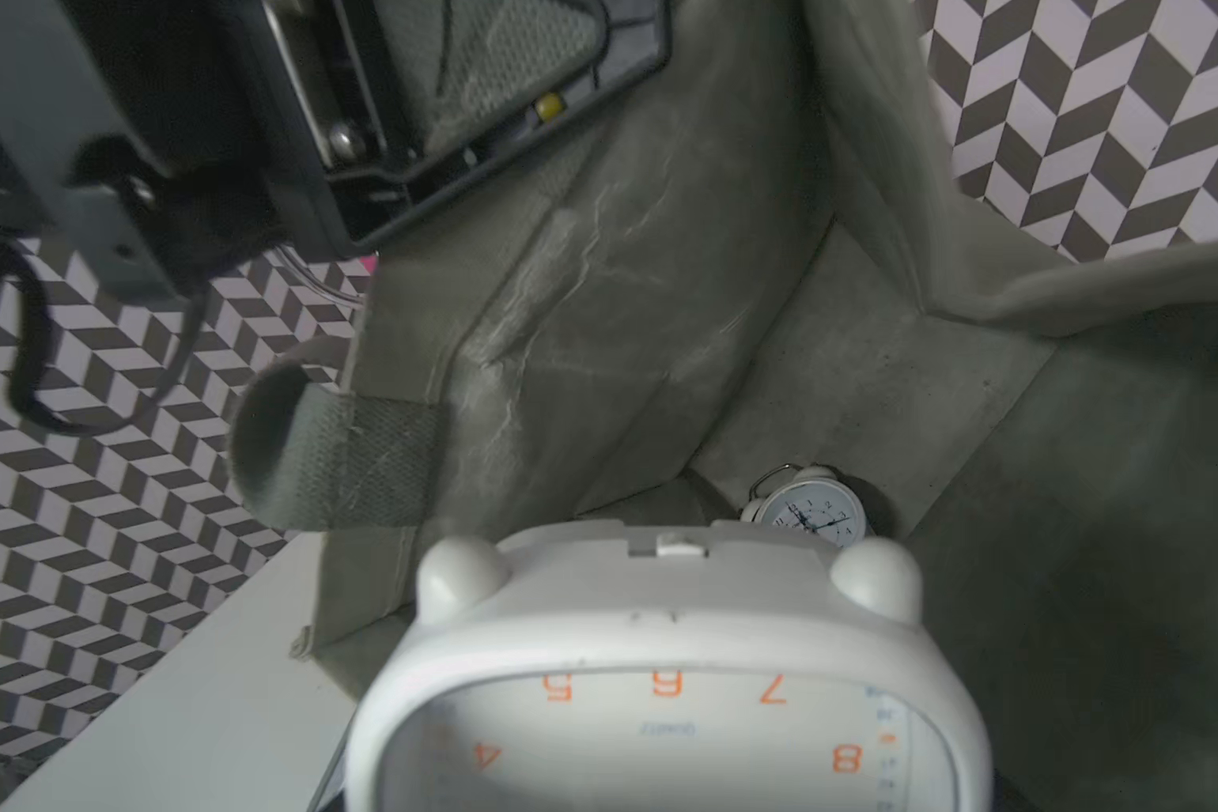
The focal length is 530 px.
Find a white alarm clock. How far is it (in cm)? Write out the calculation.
Location: (590, 660)
Endpoints: (352, 730), (984, 730)
Size in pixels = 984 - 352 = 632 px
True size ≈ 7.6 cm
Distance = focal length × true size / size in pixels = 530 × 7.6 / 632 = 6.4 cm
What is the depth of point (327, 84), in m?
0.096
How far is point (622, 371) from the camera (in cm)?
20.2
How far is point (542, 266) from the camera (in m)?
0.143
